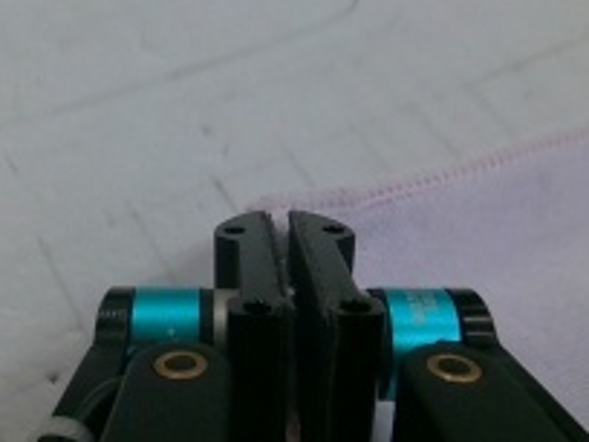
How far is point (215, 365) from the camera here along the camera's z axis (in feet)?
0.229

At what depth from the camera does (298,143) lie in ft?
0.492

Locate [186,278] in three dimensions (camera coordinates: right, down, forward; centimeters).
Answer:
(-2.1, 1.1, 12.1)

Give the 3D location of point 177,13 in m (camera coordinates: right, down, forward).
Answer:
(-0.031, -0.055, 0.165)

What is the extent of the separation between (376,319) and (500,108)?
0.375ft

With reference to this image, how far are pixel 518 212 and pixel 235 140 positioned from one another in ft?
0.226

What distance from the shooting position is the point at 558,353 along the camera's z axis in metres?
0.135

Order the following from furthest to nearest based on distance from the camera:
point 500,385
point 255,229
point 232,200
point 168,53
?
1. point 168,53
2. point 232,200
3. point 255,229
4. point 500,385

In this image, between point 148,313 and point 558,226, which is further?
point 558,226

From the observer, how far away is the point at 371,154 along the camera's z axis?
0.154 metres

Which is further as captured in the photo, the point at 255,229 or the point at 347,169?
the point at 347,169

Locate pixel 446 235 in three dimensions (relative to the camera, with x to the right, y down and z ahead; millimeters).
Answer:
(33, 3, 146)

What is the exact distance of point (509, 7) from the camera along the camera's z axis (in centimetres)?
20.4

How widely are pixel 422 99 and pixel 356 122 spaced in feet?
0.074

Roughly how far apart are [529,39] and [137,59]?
118 mm

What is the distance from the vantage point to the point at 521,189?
0.160 metres

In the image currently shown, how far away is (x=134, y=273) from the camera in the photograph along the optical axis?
120 millimetres

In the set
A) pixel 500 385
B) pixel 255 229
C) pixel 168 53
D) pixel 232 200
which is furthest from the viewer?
pixel 168 53

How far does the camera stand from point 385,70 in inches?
6.79

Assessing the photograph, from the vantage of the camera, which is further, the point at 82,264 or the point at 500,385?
the point at 82,264

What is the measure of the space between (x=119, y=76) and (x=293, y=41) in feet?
0.160

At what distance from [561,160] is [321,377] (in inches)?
4.51

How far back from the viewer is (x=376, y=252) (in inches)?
5.28
